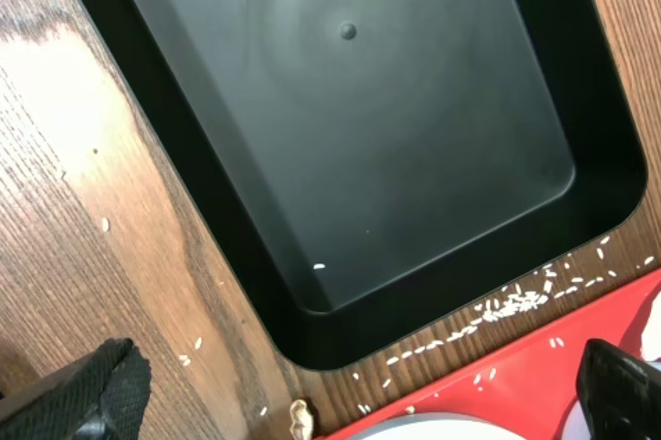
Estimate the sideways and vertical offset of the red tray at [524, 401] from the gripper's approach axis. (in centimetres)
You'd move 9.5 centimetres right and 14.7 centimetres down.

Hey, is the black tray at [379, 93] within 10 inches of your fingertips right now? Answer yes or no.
yes

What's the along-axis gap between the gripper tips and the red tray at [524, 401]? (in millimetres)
Estimated 114 millimetres.

